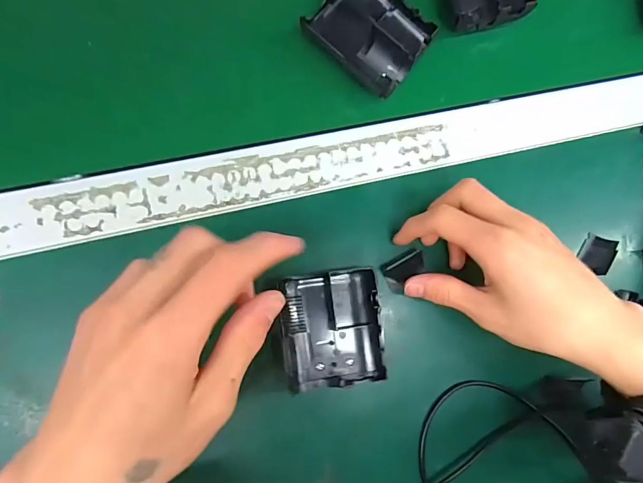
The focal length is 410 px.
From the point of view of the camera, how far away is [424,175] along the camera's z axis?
0.321m

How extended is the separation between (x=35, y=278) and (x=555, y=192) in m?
0.388

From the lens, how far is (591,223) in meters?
0.334

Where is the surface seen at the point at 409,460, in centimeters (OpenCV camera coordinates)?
(6.7, 16.5, 29.1)

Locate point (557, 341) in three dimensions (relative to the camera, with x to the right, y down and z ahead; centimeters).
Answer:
(14.1, 5.9, 23.1)

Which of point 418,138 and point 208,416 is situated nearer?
point 208,416

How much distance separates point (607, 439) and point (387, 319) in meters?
0.155

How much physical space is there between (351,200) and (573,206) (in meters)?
0.188

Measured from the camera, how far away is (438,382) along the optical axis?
0.300 meters

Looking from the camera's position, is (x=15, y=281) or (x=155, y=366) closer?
(x=155, y=366)

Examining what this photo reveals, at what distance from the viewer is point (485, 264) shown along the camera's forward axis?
0.803ft

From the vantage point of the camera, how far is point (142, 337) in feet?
0.550

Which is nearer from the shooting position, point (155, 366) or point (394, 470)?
point (155, 366)

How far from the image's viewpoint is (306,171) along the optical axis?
0.311m

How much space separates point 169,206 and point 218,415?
0.162 metres

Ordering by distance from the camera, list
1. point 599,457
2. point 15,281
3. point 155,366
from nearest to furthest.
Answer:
point 155,366 < point 599,457 < point 15,281

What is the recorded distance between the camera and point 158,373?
16.6 cm

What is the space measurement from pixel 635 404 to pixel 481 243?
132 millimetres

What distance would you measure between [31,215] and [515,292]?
311 millimetres

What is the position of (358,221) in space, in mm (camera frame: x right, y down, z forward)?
(29, -14, 313)

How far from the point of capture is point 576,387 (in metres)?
0.308

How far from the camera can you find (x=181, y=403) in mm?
173

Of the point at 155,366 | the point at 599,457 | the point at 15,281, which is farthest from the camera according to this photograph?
the point at 15,281
